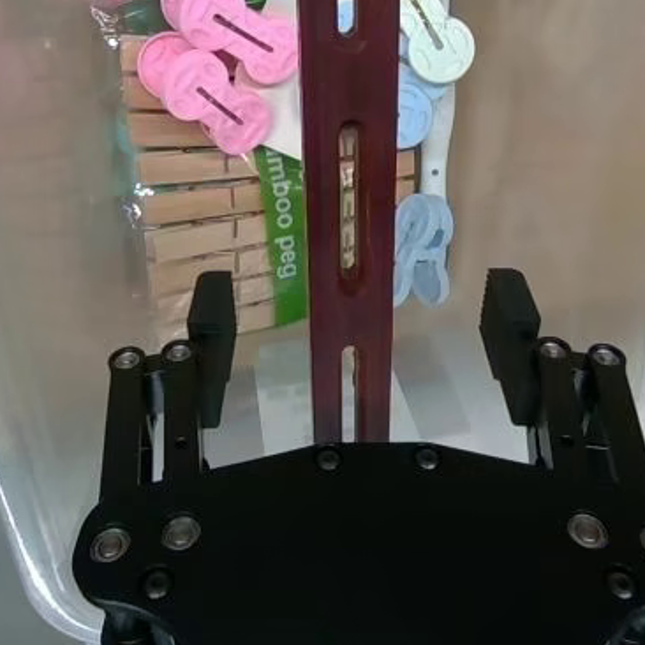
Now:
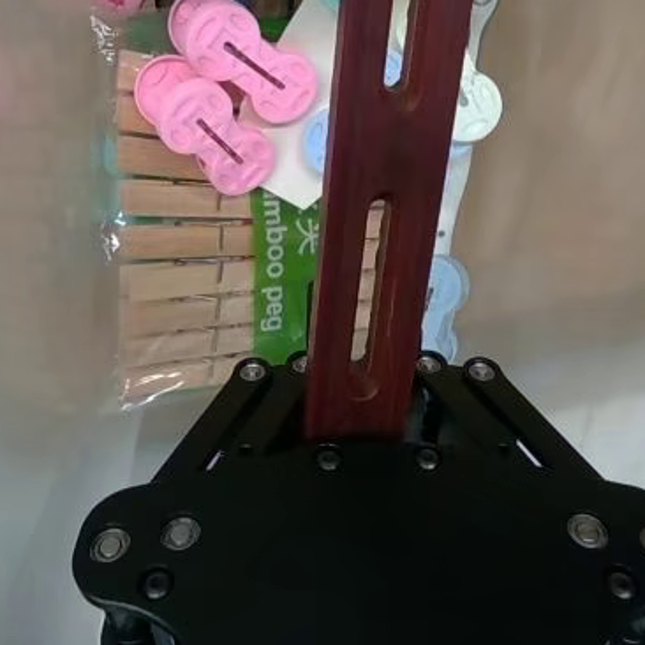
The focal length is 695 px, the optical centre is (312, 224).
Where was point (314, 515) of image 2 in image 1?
on the gripper
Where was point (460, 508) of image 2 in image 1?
on the gripper
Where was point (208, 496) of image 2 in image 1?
on the gripper
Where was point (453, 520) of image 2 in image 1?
on the gripper
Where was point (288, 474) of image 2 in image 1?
on the gripper
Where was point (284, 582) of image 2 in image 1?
on the gripper
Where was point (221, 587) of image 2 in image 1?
on the gripper
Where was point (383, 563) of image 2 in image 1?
on the gripper
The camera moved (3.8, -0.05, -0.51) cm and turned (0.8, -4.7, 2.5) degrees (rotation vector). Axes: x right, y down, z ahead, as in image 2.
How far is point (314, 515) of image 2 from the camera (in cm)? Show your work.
In image 1: it moves with the camera, so can't triangulate
Depth: about 11.3 cm
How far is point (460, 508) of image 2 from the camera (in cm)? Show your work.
In image 1: it moves with the camera, so can't triangulate
Depth: about 11.4 cm
